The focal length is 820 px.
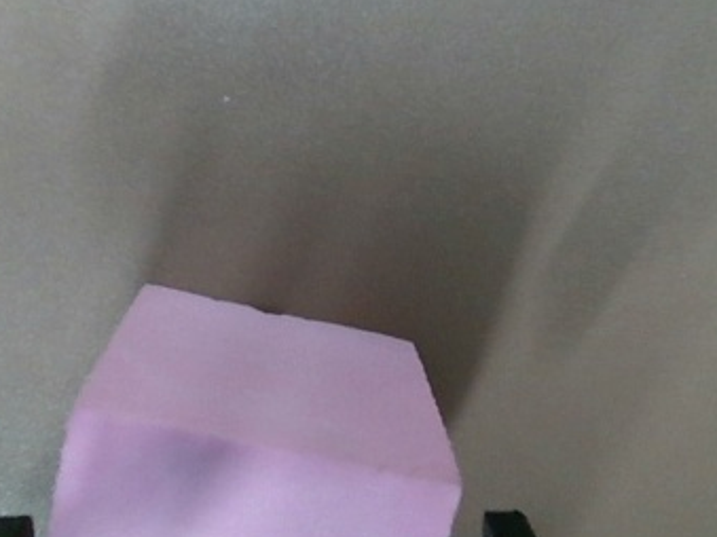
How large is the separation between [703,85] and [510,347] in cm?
7.0

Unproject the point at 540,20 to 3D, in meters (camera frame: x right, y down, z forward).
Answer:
(0.037, -0.051, 0.166)

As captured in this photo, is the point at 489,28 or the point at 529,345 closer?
the point at 489,28

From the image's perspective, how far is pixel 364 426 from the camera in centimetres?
14.2

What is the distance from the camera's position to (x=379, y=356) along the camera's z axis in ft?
0.57

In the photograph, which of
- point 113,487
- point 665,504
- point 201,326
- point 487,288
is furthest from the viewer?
point 665,504

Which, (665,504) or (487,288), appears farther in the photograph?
(665,504)

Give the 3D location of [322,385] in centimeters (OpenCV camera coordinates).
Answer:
(-0.7, 2.2, 15.3)

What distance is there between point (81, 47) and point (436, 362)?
0.10 metres

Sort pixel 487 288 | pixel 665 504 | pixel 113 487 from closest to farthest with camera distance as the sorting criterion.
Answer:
pixel 113 487 → pixel 487 288 → pixel 665 504

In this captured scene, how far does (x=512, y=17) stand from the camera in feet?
0.54

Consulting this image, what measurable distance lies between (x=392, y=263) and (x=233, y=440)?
6.7 centimetres

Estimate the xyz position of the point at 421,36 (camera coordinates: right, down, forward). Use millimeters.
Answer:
(13, -47, 165)

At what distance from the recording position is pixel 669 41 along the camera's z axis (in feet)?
0.56

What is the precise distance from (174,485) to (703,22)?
13.7 centimetres

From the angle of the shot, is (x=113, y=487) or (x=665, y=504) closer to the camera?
(x=113, y=487)

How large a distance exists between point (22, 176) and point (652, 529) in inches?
6.69

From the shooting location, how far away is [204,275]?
178 mm

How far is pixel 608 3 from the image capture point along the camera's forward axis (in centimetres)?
16.6

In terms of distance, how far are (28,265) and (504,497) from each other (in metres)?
0.12

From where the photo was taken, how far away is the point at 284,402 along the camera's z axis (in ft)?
0.46

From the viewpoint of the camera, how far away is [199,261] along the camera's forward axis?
6.95 inches

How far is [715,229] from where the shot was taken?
0.18 m
